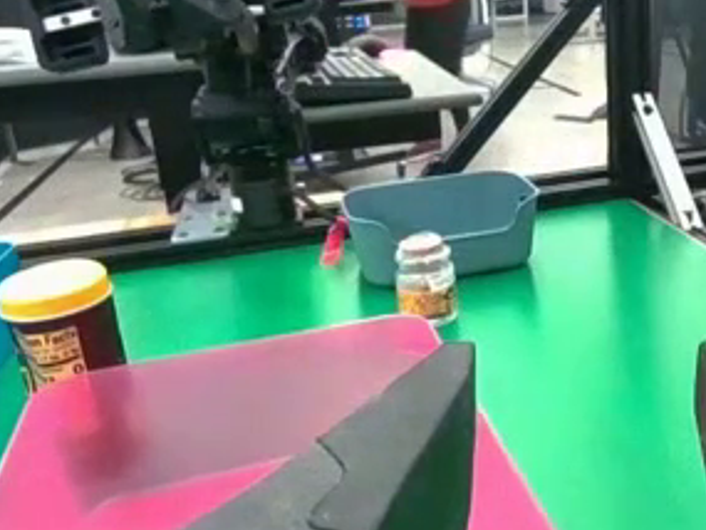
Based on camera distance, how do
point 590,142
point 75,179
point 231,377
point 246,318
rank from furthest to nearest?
1. point 75,179
2. point 590,142
3. point 246,318
4. point 231,377

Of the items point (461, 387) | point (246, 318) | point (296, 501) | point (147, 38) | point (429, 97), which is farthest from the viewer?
point (429, 97)

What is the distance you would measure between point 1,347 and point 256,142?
0.859 ft

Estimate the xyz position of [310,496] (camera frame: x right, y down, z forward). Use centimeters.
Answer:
(-0.3, 1.9, 6.7)

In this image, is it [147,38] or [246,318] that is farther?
[246,318]

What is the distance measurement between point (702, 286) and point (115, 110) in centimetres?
79.1

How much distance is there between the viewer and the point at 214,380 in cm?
41.9

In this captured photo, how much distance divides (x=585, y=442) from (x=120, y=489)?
9.17 inches

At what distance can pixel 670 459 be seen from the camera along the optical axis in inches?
15.14

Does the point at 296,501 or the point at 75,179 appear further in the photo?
the point at 75,179

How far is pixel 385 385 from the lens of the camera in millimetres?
430

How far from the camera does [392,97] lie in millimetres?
1109

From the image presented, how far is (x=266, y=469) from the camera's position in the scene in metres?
0.428

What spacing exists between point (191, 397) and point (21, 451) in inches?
3.12

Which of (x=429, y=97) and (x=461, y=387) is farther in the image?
(x=429, y=97)

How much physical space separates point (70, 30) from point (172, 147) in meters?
0.542

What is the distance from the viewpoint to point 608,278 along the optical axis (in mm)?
603

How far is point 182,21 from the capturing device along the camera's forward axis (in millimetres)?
555

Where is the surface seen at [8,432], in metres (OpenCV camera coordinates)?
(-0.195, 0.096, 0.515)

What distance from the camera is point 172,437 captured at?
1.389 ft

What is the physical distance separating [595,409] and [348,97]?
74.6cm

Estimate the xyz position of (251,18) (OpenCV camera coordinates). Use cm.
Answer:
(-7.0, -17.6, 59.2)

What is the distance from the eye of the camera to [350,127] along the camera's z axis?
3.660 ft
